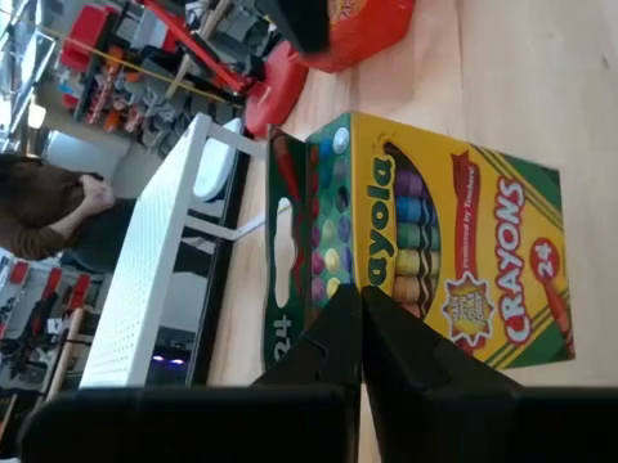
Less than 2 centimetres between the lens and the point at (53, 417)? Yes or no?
no
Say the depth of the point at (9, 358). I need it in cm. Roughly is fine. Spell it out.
two hundred sixty-two centimetres
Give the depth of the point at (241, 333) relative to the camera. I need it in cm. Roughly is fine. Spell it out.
forty-eight centimetres
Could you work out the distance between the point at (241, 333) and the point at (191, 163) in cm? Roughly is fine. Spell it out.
twenty-two centimetres
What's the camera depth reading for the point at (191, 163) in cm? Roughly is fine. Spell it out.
thirty-five centimetres
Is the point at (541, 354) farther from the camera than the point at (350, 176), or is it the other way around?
the point at (541, 354)
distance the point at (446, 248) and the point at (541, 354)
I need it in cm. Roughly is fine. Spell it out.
six centimetres
